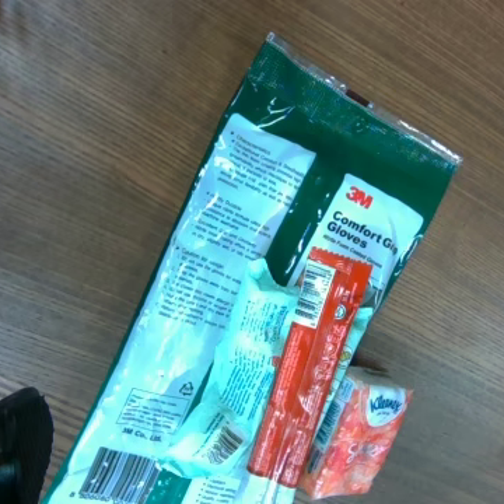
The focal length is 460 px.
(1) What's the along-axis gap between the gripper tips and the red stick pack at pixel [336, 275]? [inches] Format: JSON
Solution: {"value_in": 5.1}
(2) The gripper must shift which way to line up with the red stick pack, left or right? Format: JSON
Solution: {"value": "right"}
